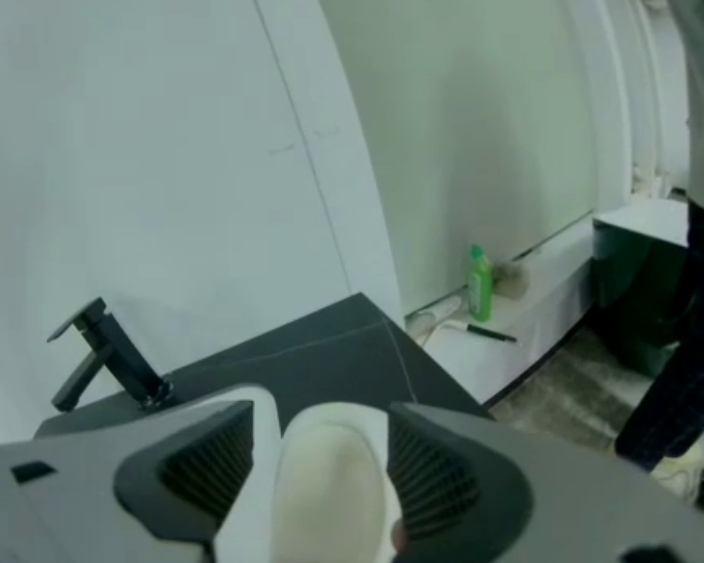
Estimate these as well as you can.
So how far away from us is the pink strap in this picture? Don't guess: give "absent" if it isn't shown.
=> absent
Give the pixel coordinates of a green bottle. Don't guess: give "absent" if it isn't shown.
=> (479, 284)
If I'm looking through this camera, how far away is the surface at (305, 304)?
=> Depth: 40.0 centimeters.
